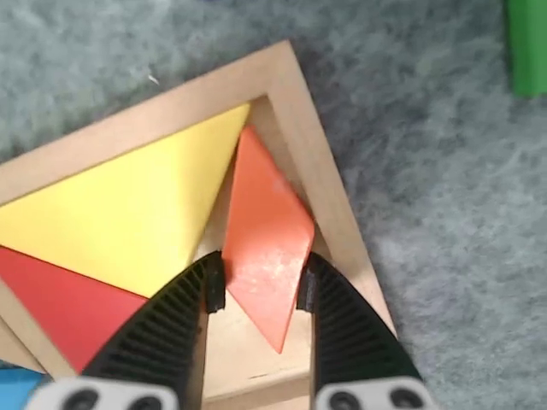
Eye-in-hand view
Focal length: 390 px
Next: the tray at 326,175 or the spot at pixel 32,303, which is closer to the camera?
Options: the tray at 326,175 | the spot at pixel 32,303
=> the tray at 326,175
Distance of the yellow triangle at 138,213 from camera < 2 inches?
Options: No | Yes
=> No
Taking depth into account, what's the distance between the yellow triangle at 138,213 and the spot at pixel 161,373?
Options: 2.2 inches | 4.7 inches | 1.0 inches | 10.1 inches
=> 2.2 inches
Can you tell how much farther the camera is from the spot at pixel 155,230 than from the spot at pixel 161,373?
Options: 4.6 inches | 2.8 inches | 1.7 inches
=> 1.7 inches
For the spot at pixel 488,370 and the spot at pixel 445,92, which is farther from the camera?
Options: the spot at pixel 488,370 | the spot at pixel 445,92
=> the spot at pixel 488,370
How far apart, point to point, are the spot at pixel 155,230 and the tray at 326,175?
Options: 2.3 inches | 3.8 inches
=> 2.3 inches
